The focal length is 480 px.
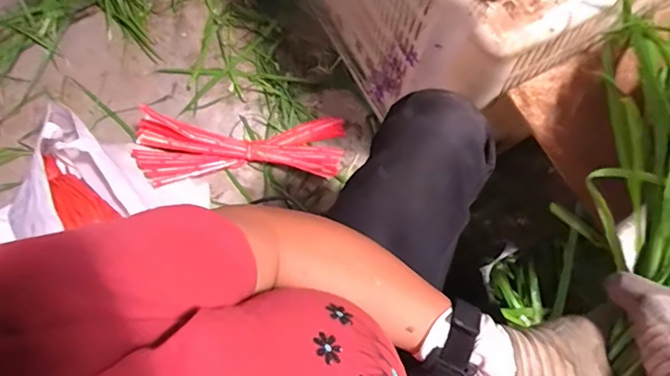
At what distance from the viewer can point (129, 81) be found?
2.937 feet

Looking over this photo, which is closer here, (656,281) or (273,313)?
(273,313)

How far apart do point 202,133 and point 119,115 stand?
16.5 cm

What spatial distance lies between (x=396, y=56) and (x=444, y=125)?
0.271 metres

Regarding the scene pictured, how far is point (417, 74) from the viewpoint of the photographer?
2.078 ft

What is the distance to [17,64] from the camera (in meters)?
0.870

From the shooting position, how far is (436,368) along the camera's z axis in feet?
1.204

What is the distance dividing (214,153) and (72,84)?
1.076ft

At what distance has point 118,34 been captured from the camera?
0.887 meters

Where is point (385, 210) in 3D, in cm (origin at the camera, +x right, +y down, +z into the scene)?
(4.6, 2.0, 43.8)

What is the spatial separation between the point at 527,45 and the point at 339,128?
1.306 ft

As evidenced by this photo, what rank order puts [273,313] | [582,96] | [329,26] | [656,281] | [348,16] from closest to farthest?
[273,313] < [656,281] < [582,96] < [348,16] < [329,26]

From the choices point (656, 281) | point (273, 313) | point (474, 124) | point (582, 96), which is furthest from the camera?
point (582, 96)

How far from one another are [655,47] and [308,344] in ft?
1.457

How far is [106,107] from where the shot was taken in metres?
0.870

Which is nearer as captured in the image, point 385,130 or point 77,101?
point 385,130

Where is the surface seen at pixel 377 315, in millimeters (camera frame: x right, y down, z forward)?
(32, 96, 363)

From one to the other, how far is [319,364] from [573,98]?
45.1 cm

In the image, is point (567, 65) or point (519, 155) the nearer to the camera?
point (567, 65)

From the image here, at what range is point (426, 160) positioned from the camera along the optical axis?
0.428 m

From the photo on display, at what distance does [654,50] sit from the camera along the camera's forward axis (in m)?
0.461

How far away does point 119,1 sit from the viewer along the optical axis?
88.9 cm

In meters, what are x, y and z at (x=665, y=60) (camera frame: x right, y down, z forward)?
(0.322, -0.125, 0.460)
